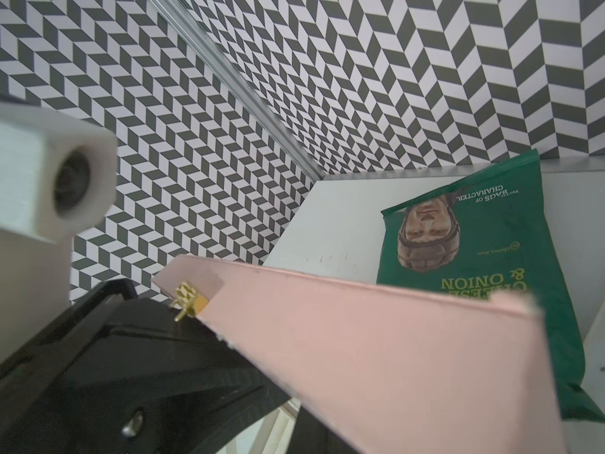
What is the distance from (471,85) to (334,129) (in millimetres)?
246

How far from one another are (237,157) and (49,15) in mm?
342

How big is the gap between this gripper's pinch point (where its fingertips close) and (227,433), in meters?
0.05

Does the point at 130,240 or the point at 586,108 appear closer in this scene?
the point at 586,108

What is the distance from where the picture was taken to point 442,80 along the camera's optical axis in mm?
287

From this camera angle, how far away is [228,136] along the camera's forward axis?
1.935ft

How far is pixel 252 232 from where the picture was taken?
0.65 meters

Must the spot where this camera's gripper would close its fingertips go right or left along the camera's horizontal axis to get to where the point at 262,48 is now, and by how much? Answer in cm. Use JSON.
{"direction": "left", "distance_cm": 6.9}

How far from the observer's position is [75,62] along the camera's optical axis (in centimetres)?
43.7

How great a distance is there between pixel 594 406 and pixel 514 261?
110mm

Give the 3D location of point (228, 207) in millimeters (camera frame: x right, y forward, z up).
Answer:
(-174, 609, 43)

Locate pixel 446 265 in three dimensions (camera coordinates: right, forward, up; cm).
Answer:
(15.9, 27.5, -4.0)

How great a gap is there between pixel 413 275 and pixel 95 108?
1.880 ft

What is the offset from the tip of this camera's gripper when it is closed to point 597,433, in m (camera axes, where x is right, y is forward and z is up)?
(0.196, 0.066, -0.077)

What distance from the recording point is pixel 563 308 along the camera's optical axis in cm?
19.5

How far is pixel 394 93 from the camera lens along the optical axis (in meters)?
0.34

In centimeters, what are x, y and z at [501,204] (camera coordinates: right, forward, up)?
(22.0, 27.4, 2.3)

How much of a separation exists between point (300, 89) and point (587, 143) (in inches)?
15.31

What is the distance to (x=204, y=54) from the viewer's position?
0.53 meters

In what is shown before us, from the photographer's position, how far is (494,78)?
10.06 inches

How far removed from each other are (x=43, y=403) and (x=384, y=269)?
0.31 metres

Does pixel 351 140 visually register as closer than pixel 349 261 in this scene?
No

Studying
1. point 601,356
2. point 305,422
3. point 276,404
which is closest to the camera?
point 305,422

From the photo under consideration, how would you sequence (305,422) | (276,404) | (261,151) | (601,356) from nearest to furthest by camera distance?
(305,422) → (276,404) → (601,356) → (261,151)

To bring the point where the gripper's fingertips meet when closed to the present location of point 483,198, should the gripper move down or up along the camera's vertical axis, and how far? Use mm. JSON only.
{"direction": "up", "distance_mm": 85}

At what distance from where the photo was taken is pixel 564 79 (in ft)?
0.73
